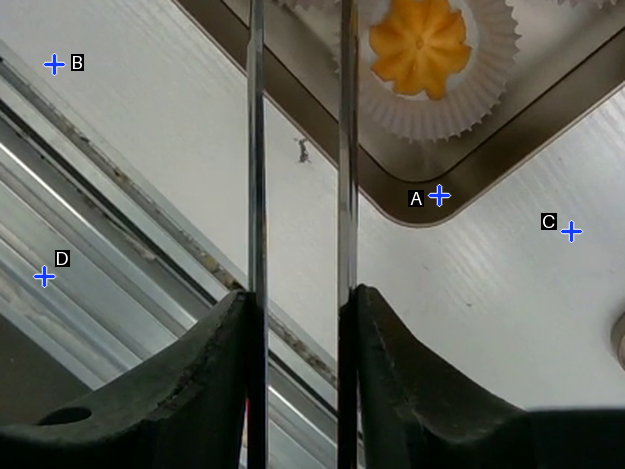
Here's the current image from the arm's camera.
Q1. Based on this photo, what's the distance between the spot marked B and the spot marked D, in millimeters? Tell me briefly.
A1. Around 120 mm.

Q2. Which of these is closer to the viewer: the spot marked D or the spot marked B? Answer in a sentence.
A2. That would be the spot marked B.

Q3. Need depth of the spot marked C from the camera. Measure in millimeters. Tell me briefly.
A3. Roughly 276 mm from the viewpoint.

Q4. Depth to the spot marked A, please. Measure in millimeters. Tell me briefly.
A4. Looks like 250 mm.

